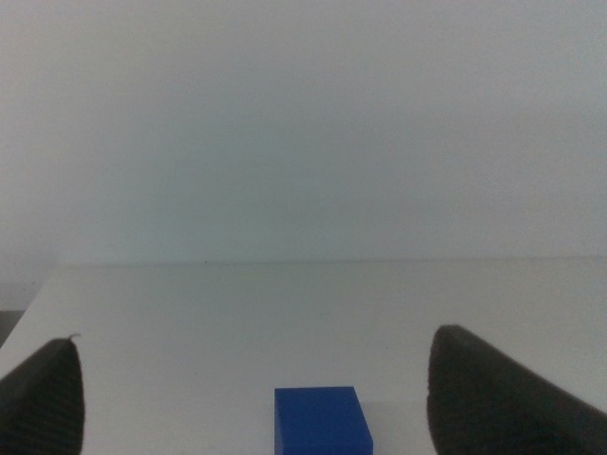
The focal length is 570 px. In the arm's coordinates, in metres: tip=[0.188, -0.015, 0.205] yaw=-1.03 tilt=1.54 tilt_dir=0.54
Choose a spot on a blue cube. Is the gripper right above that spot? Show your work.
Blue cube: at (321, 429)
Where the gripper would land: below the picture
Offset right in the picture ≈ 0.048 m
Offset up in the picture ≈ 0.163 m
Picture right, in the arm's axes = (cos(yaw), sin(yaw)) = (cos(-1.03), sin(-1.03)) = (0.515, -0.857)
Picture up, in the arm's axes = (-sin(yaw), cos(yaw)) = (0.857, 0.515)
Move = offset right × picture right + offset up × picture up = 0.048 × (0.515, -0.857) + 0.163 × (0.857, 0.515) = (0.164, 0.043) m
Target = tip + move = (0.188, -0.015) + (0.164, 0.043) = (0.352, 0.028) m
Length of the move = √(0.164² + 0.043²) = 0.170 m
Lined up (within 0.02 m)? 0.170 ≥ 0.02, so no
